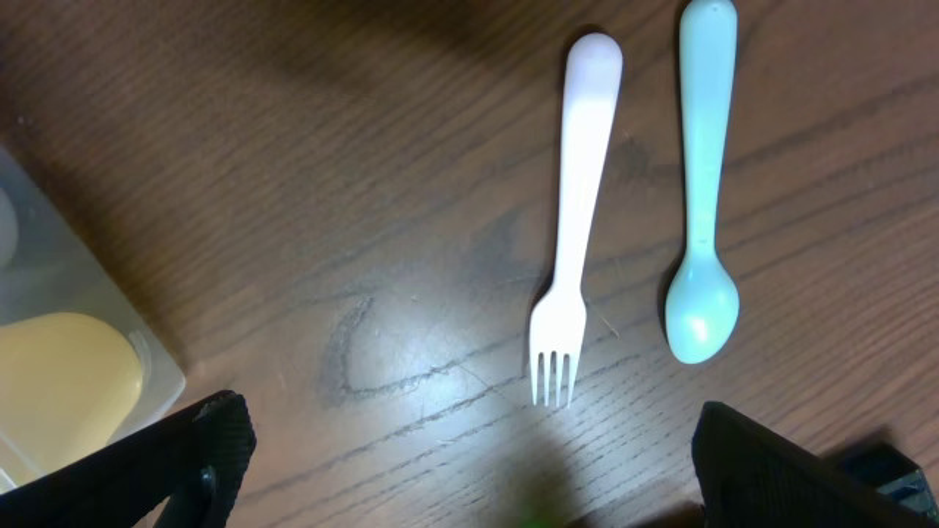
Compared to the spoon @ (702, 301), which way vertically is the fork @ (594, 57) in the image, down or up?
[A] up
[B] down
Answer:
A
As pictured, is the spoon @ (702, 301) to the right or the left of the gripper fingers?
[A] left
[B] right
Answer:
B
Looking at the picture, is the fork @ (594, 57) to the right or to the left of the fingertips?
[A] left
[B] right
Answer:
B
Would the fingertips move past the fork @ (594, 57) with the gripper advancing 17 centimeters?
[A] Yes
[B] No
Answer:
A
